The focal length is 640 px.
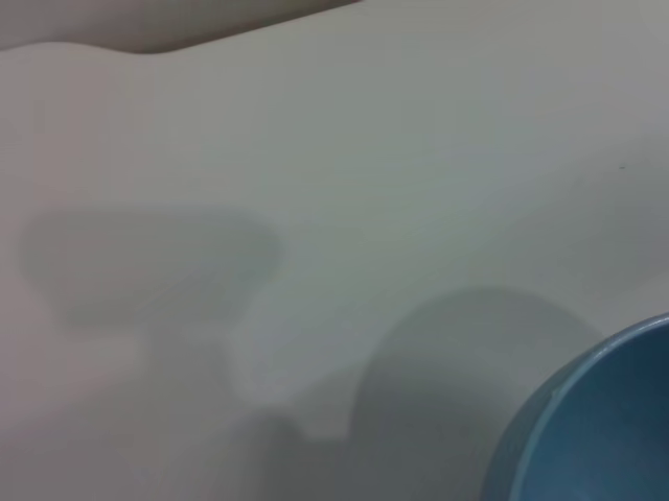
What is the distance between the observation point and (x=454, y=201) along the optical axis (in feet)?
1.001

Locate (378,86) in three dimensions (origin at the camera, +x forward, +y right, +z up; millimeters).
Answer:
(323, 26, 85)

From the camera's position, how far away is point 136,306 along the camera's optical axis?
0.838 ft

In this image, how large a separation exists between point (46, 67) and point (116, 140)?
0.050 meters

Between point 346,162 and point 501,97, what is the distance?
0.319ft

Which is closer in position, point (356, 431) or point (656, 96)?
point (356, 431)

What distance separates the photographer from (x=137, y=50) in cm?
32.5

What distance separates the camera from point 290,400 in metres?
0.253

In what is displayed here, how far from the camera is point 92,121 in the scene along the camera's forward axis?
0.930 feet

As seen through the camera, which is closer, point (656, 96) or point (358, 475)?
point (358, 475)

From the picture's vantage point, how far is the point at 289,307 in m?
0.268

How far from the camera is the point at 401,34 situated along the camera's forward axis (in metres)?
0.339

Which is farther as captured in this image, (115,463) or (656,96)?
(656,96)

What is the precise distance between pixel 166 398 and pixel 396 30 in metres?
0.222

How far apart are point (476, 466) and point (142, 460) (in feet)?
0.427

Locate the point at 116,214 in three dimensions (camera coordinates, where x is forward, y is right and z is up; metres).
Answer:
(0.269, -0.088, 0.016)

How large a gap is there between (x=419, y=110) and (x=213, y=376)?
168mm

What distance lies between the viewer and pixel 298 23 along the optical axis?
0.330 meters

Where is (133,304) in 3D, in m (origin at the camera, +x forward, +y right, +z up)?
(0.255, -0.078, -0.020)

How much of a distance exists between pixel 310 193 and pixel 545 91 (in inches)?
5.82

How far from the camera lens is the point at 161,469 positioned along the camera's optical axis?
0.234 metres
